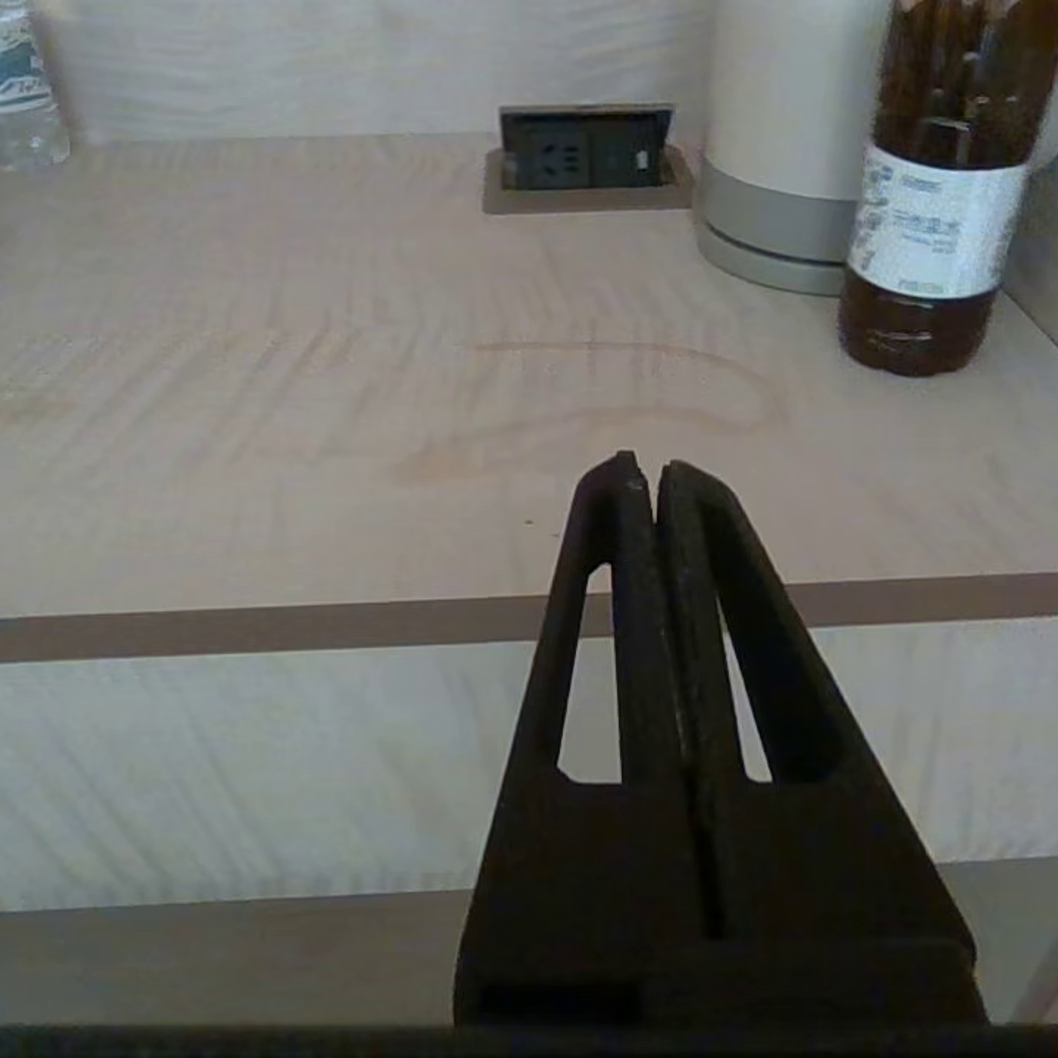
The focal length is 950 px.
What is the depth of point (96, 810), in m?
0.343
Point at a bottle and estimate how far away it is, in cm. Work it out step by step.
Location: (970, 53)
Opposite edges: (865, 160), (1021, 195)
Size in pixels = sqrt((1021 - 865)^2 + (195 - 160)^2) = 160 px
True size ≈ 5.9 cm
Distance from the camera = focal length * true size / size in pixels = 950 * 5.9 / 160 = 35.0 cm
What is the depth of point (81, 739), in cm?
32.0
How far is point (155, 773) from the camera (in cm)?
33.3
